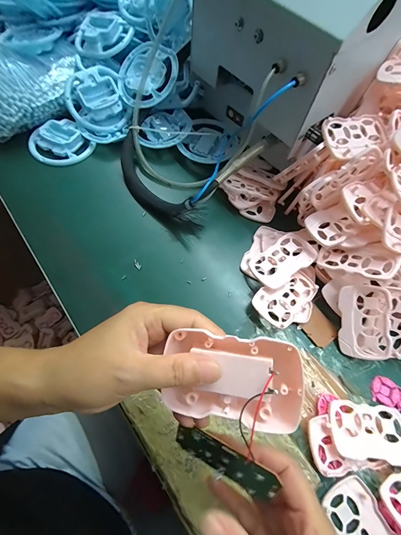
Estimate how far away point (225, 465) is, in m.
0.179
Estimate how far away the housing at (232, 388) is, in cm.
17.4
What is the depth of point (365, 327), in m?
0.316
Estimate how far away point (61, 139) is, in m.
0.424
